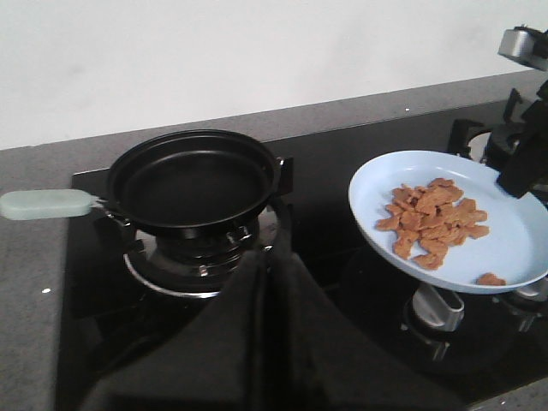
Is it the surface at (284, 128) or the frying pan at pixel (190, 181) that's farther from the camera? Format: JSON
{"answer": "surface at (284, 128)"}

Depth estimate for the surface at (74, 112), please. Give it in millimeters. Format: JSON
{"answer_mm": 607}

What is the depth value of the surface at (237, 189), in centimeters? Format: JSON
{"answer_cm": 41.8}

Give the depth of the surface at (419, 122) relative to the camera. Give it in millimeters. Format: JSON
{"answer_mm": 668}

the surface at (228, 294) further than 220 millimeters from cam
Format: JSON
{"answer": false}

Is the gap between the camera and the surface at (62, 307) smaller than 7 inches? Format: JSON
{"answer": false}

